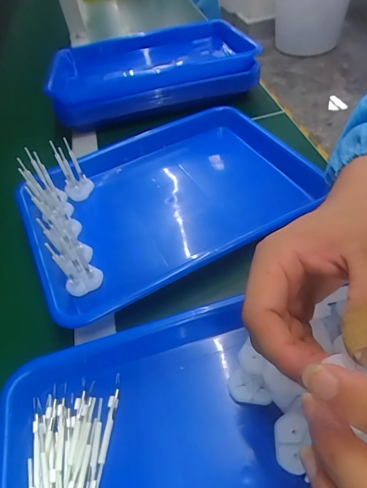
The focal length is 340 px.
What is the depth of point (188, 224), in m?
0.383
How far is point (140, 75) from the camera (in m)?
0.575
